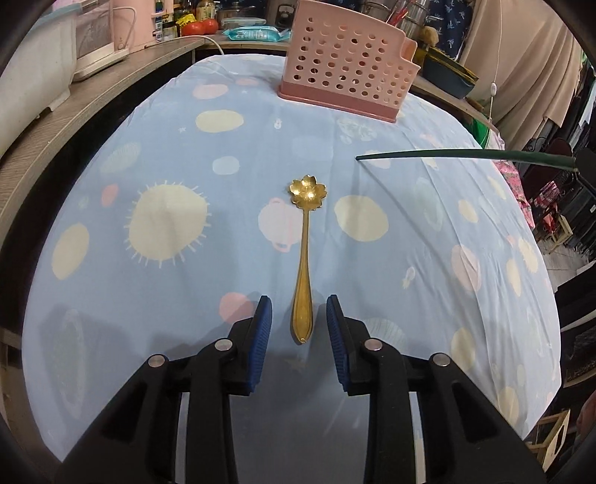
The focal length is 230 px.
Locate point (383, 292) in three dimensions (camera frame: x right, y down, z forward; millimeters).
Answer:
(57, 34, 143)

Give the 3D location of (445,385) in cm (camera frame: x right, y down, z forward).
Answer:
(4.7, 4.6, 5.1)

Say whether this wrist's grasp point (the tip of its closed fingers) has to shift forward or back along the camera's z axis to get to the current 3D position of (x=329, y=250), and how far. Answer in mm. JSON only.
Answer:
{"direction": "forward", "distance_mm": 22}

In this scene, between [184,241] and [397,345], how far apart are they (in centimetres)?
15.1

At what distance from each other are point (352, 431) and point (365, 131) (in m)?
0.291

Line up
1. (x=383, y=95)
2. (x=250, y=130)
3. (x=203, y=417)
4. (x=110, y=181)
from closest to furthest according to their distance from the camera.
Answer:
(x=203, y=417), (x=110, y=181), (x=250, y=130), (x=383, y=95)

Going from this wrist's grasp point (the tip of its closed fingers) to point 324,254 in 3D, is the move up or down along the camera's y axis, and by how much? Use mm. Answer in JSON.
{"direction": "up", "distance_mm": 27}

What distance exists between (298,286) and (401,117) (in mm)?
344

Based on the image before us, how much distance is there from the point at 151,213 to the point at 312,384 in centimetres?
15.2

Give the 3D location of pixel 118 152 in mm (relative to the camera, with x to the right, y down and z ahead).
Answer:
(-183, -90, 165)

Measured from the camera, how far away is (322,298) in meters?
0.134

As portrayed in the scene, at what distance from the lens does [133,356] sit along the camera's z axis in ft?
0.299

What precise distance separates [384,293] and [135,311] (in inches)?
6.22

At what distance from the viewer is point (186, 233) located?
0.137 m

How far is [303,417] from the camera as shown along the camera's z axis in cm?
9.5

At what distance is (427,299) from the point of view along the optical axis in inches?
5.74

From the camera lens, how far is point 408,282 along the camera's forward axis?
0.151 m

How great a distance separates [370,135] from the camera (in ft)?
0.805

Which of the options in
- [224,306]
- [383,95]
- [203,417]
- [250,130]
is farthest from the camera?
[383,95]

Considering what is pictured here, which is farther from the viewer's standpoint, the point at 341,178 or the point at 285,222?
the point at 341,178

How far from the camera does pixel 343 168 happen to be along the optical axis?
0.662 feet

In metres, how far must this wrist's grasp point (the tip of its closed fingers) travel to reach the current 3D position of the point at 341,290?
0.028

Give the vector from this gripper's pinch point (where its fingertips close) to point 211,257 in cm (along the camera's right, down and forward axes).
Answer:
(-5.4, -2.5, 0.3)

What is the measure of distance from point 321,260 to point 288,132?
0.145m

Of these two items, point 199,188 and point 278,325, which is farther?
point 199,188

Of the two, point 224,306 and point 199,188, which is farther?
point 199,188

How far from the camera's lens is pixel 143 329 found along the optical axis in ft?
0.332
